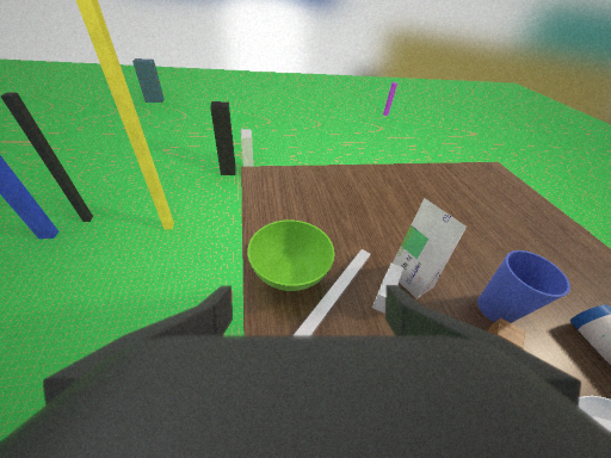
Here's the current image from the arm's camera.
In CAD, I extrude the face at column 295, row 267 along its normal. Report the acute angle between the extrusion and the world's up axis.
About 0°.
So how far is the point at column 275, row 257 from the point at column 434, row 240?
About 25.7 centimeters.
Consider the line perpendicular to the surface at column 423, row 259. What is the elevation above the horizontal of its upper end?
About 0°.
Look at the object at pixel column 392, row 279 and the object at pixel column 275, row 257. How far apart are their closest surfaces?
About 8.0 centimeters.
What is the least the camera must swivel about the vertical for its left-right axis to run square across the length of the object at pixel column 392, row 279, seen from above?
About 24°.
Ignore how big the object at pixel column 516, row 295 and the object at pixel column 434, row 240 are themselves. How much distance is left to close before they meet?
About 7.0 centimeters.
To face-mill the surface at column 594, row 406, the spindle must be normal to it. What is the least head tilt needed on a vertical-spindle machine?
About 42°.
